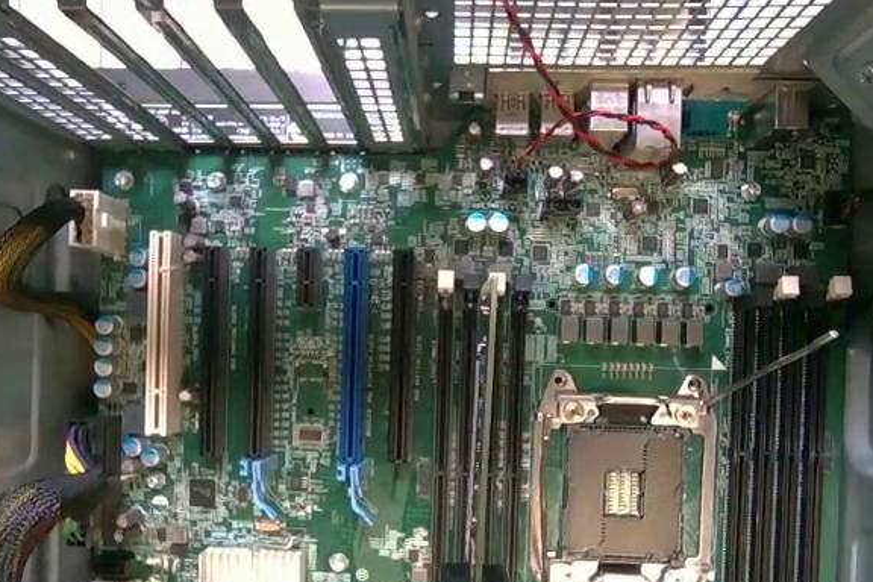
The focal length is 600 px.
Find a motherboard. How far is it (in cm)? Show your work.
Location: (382, 369)
Endpoints: (98, 376), (842, 403)
Size in pixels = sqrt((842 - 98)^2 + (403 - 376)^2) = 744 px
Actual size ≈ 31.7 cm
Distance = focal length * actual size / size in pixels = 600 * 31.7 / 744 = 25.6 cm
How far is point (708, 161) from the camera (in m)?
0.251
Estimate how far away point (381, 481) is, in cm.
26.0
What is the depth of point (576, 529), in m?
0.255
